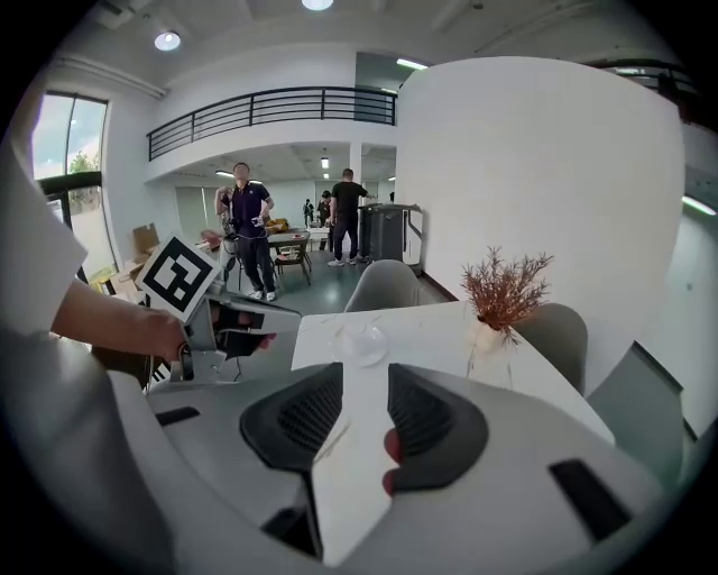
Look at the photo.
Question: Check: the point at column 432, row 328 nearer than 1 ft to camera? True or false?
Answer: false

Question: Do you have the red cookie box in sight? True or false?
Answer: false

Question: For this image, determine the depth of the point at column 307, row 247.
Answer: 13.4 ft

Question: Give a pixel on the dish, and its distance along the optical axis in feet.
Answer: column 361, row 345, 1.4 ft

